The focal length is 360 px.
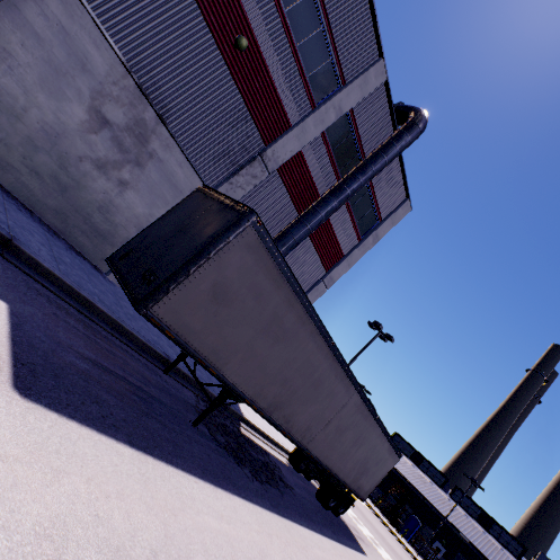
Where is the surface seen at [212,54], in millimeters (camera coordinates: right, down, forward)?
(-2212, -7552, 12518)

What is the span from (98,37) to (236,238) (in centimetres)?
821

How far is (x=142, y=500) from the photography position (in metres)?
4.49

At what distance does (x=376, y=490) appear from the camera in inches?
2139

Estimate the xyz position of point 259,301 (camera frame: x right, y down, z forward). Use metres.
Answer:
(-0.42, 0.48, 8.07)

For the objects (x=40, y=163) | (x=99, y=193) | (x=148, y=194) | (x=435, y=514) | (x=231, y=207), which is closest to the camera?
(x=231, y=207)

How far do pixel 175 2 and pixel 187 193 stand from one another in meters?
5.74

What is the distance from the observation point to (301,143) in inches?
616

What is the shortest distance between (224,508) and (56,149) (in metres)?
10.9

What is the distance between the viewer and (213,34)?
12291 millimetres

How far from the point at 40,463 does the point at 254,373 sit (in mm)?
5555

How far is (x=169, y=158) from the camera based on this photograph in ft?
43.1

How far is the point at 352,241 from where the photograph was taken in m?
20.5

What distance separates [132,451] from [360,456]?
1144cm

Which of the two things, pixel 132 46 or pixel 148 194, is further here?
pixel 148 194

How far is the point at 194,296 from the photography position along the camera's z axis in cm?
711

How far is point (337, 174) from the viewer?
17781 mm

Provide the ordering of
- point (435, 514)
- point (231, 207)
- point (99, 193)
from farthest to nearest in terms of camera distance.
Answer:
point (435, 514), point (99, 193), point (231, 207)

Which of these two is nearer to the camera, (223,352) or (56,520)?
(56,520)

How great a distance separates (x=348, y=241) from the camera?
20.3 metres

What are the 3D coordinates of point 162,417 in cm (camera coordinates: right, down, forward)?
(-235, 280, 743)

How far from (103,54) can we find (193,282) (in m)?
8.38

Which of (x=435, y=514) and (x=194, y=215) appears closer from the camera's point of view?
(x=194, y=215)
